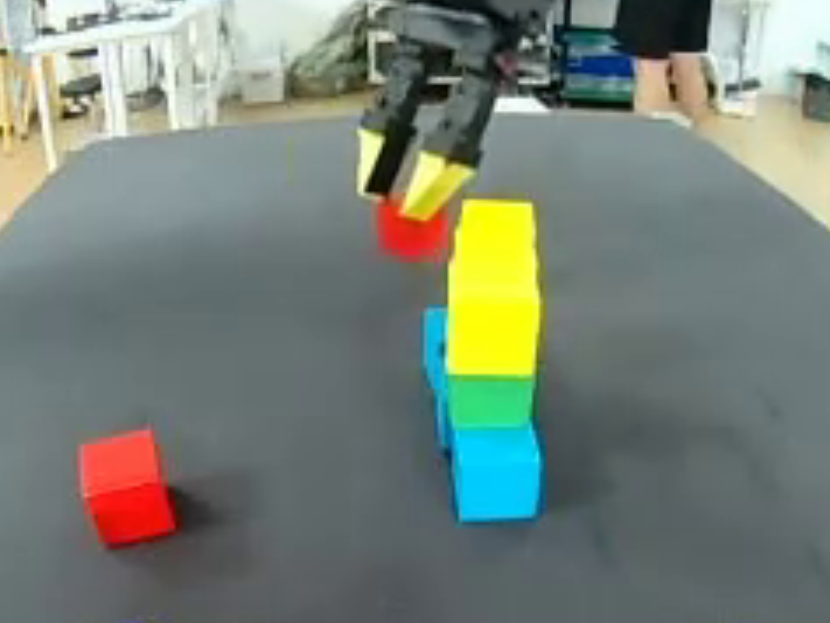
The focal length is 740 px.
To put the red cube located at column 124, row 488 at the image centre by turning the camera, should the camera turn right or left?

left

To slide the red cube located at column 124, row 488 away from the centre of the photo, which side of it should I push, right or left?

right

